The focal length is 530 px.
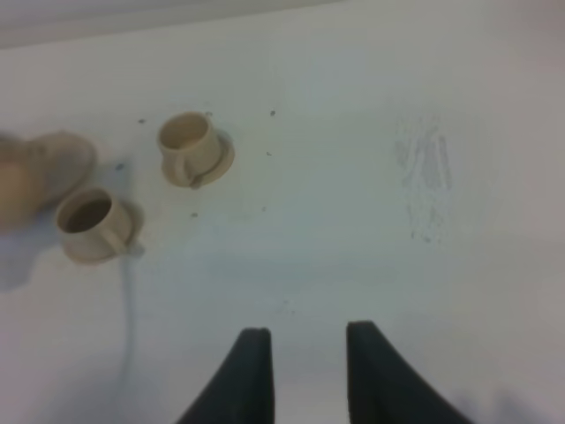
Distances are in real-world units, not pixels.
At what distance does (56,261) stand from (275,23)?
413mm

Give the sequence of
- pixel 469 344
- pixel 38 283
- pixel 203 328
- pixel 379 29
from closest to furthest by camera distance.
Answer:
1. pixel 469 344
2. pixel 203 328
3. pixel 38 283
4. pixel 379 29

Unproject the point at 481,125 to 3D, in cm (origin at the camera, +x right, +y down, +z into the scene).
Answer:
(19.4, -8.7, 51.9)

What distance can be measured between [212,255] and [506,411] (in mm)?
258

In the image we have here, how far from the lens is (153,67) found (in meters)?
0.688

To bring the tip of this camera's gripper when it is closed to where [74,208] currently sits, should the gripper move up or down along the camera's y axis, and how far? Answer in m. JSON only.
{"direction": "up", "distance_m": 0.037}

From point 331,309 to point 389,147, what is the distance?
187mm

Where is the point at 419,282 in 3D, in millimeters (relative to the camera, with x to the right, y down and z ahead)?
(109, 52, 420)

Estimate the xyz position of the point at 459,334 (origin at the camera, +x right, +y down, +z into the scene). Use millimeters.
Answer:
(129, 86, 387)

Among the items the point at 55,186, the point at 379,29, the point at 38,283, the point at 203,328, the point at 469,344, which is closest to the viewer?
the point at 469,344

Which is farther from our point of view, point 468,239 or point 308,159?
point 308,159

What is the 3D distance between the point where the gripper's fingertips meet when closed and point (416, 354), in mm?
287

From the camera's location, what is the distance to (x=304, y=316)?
418mm

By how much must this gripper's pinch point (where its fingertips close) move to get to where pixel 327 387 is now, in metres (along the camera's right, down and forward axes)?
(0.029, 0.091, 0.258)

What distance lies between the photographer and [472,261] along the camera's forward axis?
42.4 cm

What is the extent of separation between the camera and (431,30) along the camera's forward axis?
63.4cm

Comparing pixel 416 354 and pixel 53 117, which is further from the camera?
pixel 53 117

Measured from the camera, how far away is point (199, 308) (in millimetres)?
440

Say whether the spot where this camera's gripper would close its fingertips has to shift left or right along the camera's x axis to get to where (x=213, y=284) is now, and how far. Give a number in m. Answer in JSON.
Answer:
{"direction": "left", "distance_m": 0.062}

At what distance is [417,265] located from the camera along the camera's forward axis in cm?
43.0

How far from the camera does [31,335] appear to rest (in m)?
0.452

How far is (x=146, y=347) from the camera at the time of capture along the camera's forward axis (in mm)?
425

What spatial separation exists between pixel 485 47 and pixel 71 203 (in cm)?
46.3

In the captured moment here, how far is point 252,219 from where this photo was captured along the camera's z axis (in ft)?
1.614

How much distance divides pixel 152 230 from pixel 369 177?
0.212m

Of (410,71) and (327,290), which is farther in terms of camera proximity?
(410,71)

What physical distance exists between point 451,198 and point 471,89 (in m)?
0.152
